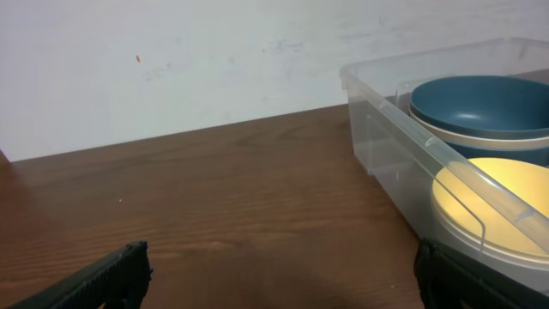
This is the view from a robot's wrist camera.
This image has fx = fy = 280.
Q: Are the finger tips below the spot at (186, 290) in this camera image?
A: no
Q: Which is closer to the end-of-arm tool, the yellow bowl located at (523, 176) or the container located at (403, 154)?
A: the container
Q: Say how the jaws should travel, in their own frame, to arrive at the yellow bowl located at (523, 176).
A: right 23.2 cm, down 5.9 cm, forward 15.3 cm
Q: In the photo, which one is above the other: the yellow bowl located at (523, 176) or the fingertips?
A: the yellow bowl located at (523, 176)
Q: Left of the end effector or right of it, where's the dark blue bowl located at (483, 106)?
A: right
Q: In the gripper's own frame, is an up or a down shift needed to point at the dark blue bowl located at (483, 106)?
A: down
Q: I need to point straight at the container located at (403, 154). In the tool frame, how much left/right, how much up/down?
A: right 12.2 cm, down 4.5 cm
